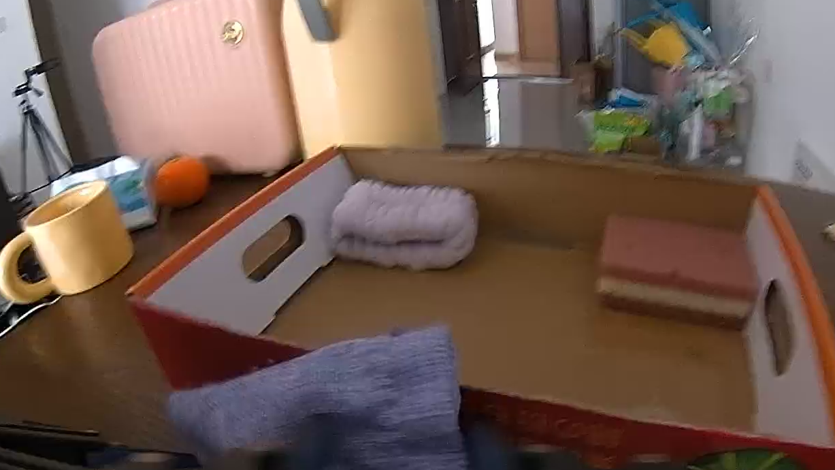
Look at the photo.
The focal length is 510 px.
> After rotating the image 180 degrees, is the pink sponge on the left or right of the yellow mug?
Left.
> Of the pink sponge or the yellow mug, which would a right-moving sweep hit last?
The pink sponge.
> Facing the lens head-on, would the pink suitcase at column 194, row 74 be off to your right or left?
Right.
